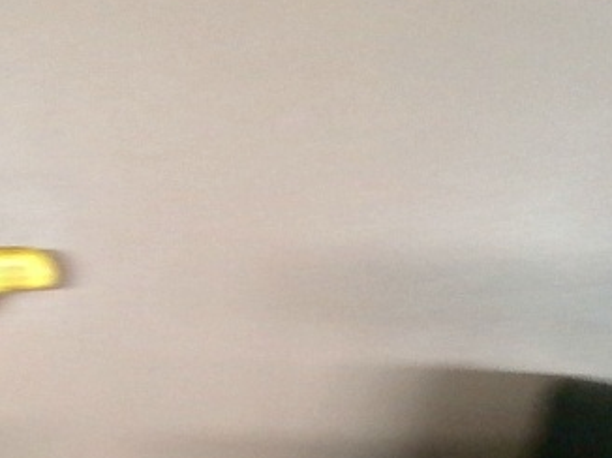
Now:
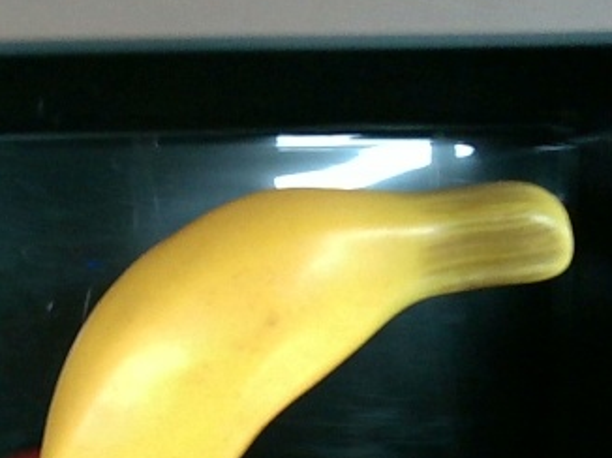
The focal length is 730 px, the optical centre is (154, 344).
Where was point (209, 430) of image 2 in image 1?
moved
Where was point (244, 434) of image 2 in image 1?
moved
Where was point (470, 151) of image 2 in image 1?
out of view
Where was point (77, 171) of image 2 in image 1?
out of view
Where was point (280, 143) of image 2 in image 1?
out of view
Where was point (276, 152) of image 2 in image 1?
out of view
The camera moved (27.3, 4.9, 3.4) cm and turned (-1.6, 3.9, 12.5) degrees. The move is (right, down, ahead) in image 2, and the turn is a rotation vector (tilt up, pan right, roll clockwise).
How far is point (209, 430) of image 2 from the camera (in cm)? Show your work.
Same point in image 1: it moved, so can't triangulate
Estimated depth ≈ 12.5 cm
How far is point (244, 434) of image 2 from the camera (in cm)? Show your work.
Same point in image 1: it moved, so can't triangulate
Estimated depth ≈ 12.9 cm
